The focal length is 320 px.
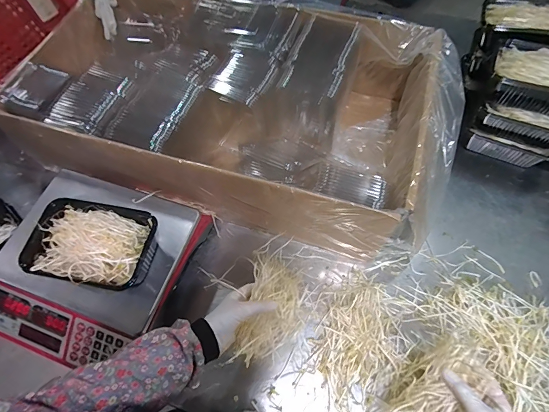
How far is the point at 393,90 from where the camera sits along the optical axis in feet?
2.49

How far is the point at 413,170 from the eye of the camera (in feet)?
1.55

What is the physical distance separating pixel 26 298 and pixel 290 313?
1.442 feet

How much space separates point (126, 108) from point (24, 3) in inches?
14.85

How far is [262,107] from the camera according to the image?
1.985ft

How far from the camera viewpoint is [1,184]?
72.8 centimetres

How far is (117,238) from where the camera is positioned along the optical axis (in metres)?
0.47

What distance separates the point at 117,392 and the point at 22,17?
2.577 ft

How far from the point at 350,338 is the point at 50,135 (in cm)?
61.6

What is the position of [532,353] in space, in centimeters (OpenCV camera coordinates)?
(41.4, 23.7, 51.7)

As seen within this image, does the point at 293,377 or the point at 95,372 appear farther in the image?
the point at 293,377

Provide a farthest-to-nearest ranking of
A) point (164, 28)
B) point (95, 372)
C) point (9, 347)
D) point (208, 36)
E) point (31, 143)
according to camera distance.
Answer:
point (9, 347), point (164, 28), point (208, 36), point (31, 143), point (95, 372)

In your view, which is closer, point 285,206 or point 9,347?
point 285,206

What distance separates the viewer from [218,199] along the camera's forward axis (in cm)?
56.3

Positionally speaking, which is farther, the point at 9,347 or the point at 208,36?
the point at 9,347

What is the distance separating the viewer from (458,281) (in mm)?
588

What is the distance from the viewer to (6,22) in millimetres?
678

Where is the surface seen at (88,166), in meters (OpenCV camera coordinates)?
(-0.358, -0.076, 0.623)

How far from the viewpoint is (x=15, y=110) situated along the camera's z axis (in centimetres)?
55.9

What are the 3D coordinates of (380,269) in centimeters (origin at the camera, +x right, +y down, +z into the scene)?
(20.1, 12.1, 61.1)

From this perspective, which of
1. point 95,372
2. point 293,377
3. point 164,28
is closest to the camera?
point 95,372

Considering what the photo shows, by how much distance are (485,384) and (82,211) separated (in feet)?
2.08

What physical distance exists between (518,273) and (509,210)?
0.430ft
